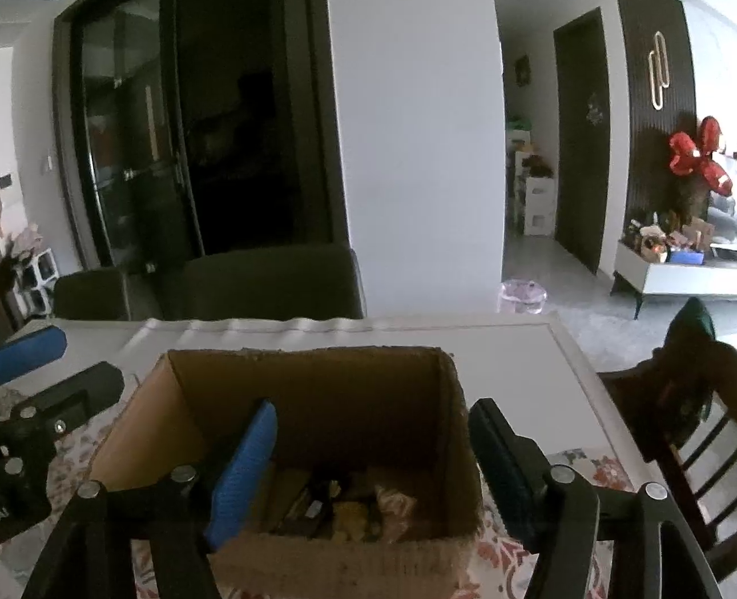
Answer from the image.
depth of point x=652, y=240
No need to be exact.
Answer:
About 155 cm.
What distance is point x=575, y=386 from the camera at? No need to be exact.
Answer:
About 39 cm.
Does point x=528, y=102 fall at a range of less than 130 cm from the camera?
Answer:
No.
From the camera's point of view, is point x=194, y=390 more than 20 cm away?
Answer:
Yes.
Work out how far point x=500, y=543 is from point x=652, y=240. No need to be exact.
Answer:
About 212 cm.
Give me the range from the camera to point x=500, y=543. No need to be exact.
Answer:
About 23 cm.
